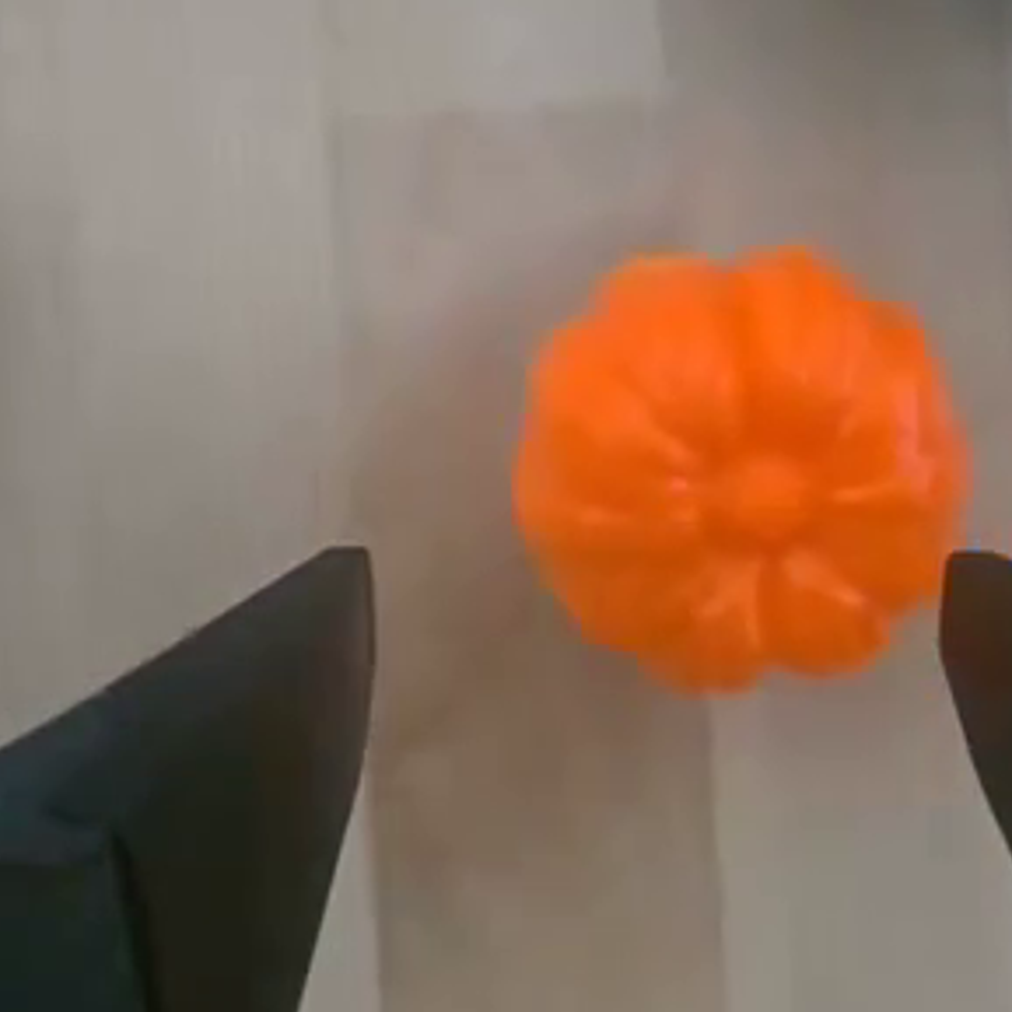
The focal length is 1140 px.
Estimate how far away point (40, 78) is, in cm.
15.8
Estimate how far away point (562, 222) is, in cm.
15.8
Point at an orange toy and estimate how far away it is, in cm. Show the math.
Pixel: (747, 449)
Edges: (514, 483), (969, 457)
Span in the image = √((969 − 514)² + (483 − 457)²) = 456 px
True span ≈ 5.1 cm
Depth = focal length × true span ÷ span in the image = 1140 × 5.1 ÷ 456 = 12.8 cm
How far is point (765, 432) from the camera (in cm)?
12.2
